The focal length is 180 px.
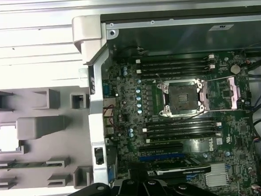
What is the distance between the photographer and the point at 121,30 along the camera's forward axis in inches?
8.71

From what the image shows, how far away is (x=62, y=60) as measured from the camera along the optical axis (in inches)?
14.87

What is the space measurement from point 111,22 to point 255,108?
31.4cm

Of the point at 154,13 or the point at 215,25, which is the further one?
the point at 215,25

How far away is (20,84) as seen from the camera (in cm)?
37.1

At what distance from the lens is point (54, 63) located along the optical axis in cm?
37.7

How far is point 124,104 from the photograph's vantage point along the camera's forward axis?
357mm

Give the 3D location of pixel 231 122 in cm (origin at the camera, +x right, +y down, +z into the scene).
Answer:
(21.0, 5.1, 36.5)

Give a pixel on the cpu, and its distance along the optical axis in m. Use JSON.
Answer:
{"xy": [7, 138], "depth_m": 0.341}

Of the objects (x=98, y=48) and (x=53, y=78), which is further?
(x=53, y=78)

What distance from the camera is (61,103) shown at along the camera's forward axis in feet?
1.200

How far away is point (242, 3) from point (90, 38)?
38.8 centimetres

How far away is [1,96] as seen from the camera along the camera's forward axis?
360 mm

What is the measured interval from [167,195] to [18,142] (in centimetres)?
35.1

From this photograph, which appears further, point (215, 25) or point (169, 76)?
point (169, 76)

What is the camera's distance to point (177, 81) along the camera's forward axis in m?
0.364

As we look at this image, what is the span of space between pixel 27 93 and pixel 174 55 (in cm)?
31.8

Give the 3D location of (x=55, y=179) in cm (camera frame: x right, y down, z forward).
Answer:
(-14.8, 16.0, 33.4)
